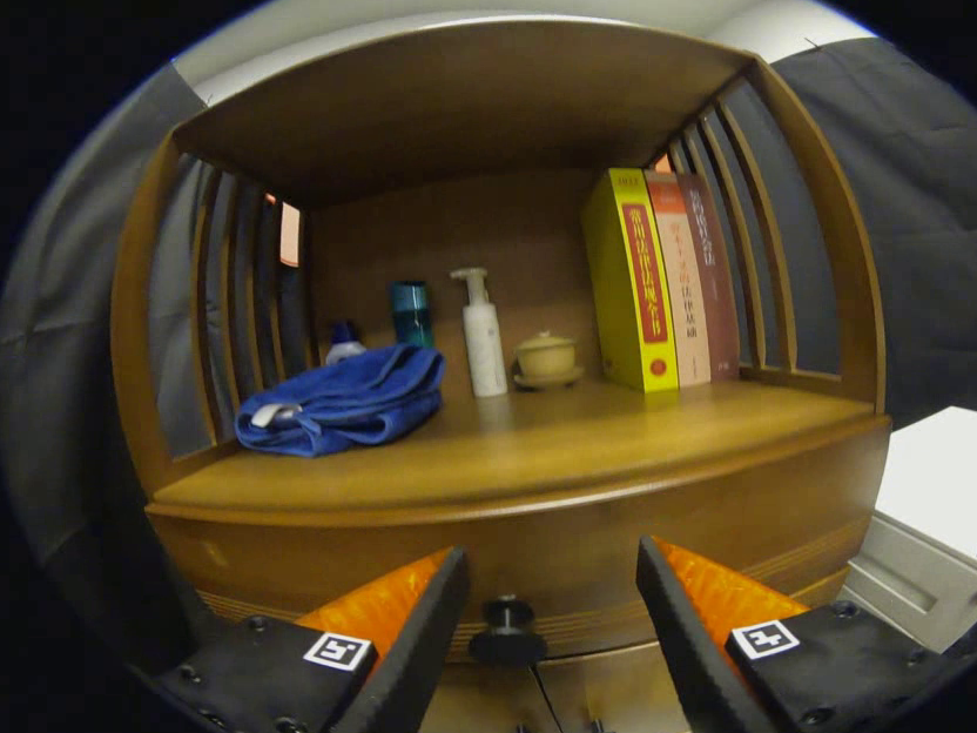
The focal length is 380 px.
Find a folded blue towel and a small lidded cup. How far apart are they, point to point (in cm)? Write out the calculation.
Folded blue towel: at (345, 403), depth: about 30.5 cm
Small lidded cup: at (545, 357), depth: about 50.0 cm
Difference in the image plane: about 18.6 cm
Depth difference = 50.0 - 30.5 = 19.5 cm
Total distance = sqrt(difference in the image plane^2 + depth difference^2) = sqrt(18.6^2 + 19.5^2) = 26.9 cm
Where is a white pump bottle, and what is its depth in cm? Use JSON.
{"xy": [484, 335], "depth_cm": 52.4}
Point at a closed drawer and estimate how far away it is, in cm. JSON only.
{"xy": [559, 549], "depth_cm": 17.7}
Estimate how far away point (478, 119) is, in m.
0.332
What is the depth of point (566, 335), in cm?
57.1
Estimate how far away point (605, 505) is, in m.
0.176
